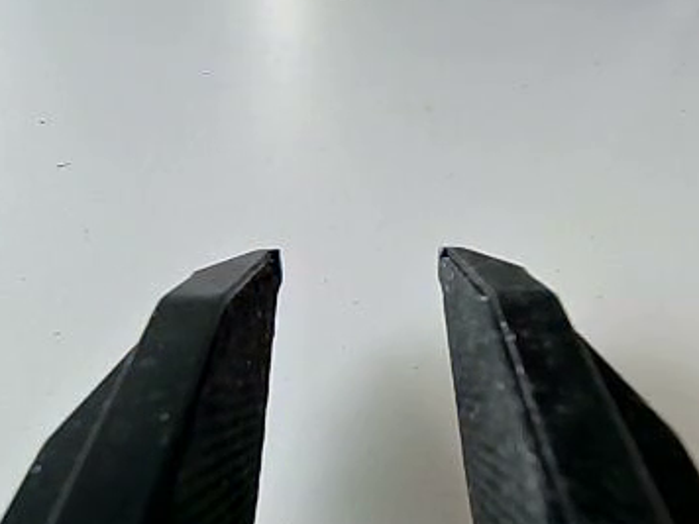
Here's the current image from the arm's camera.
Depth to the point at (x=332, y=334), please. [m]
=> 0.127 meters
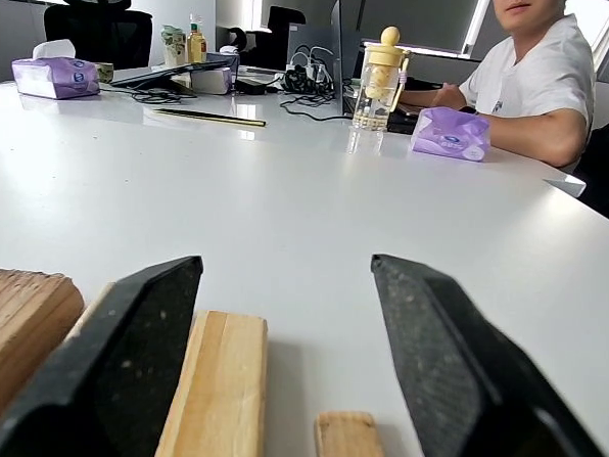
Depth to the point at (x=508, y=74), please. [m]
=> 0.789 meters
